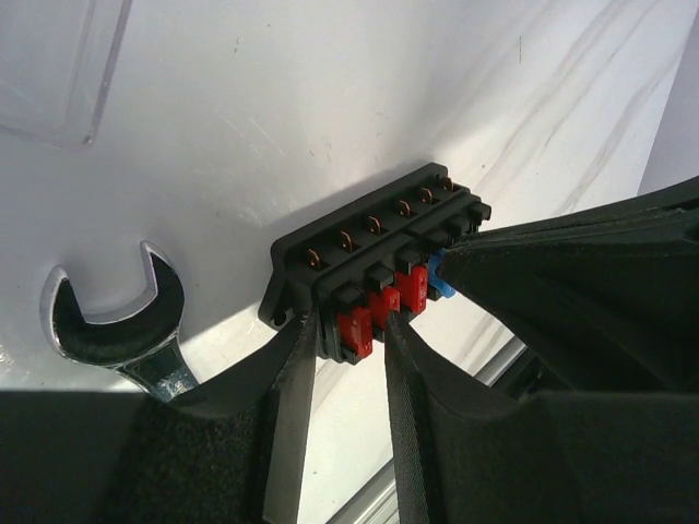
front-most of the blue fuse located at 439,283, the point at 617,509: The point at 617,509
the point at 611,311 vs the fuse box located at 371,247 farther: The fuse box located at 371,247
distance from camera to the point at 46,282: 10.3 centimeters
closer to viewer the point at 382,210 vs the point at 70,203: The point at 70,203
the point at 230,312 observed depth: 14.7 centimeters
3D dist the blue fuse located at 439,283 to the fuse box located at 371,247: 3.1 centimeters
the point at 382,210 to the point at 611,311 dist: 8.7 centimeters
